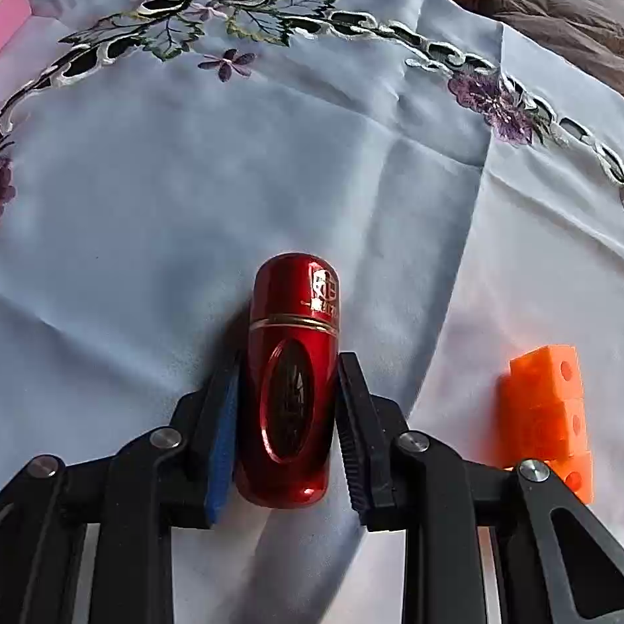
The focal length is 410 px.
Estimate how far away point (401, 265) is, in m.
0.143
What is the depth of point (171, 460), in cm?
7.0
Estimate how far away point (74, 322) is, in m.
0.117
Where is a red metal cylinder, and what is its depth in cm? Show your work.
Position in the image: (294, 323)
Edge pixels: (243, 377), (334, 383)
Span in the image = √((334 - 243)² + (383 - 377)²) = 91 px
Physical span ≈ 2.4 cm
Distance = focal length × physical span / span in the image = 410 × 2.4 / 91 = 10.8 cm
